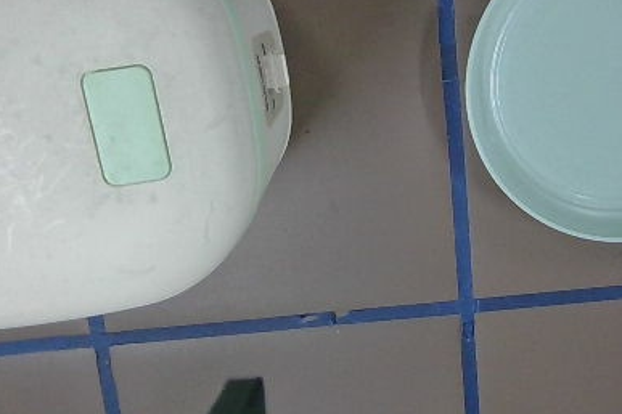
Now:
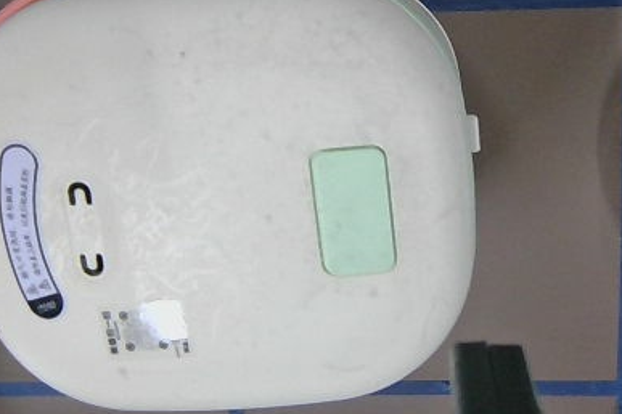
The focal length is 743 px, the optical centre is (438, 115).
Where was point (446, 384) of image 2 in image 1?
[301, 318]
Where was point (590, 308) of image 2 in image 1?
[428, 235]
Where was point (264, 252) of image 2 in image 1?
[48, 169]
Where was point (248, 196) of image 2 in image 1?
[27, 118]
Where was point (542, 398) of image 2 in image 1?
[393, 322]
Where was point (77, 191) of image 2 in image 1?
out of view
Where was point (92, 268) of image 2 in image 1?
out of view
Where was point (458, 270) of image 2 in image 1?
[234, 176]
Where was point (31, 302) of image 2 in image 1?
out of view
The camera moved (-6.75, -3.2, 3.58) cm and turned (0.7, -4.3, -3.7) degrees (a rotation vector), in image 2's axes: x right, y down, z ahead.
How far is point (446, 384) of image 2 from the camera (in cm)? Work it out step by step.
In image 1: (301, 318)
Lens distortion: small
With the camera's turn undone = (301, 318) rotated by (-0.7, 4.3, 3.7) degrees = (345, 318)
Shift in x = 345 - 446 = -101 px
Pixels from centre = 345 - 438 = -93 px
Depth = (focal length * move right - pixels from centre * move ahead) / shift = (743 * (-6.75) - (-93) * 3.58) / (-101) = (-5015.25 - (-332.94)) / (-101) = -4682.31 / (-101) = 46.4 cm
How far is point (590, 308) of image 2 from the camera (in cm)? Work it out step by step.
In image 1: (428, 235)
Lens distortion: small
With the camera's turn undone = (428, 235) rotated by (-0.7, 4.3, 3.7) degrees = (476, 245)
Shift in x = 476 - 590 = -114 px
Pixels from centre = 476 - 438 = 38 px
Depth = (focal length * move right - pixels from centre * move ahead) / shift = (743 * (-6.75) - 38 * 3.58) / (-114) = (-5015.25 - 136.04) / (-114) = -5151.29 / (-114) = 45.2 cm
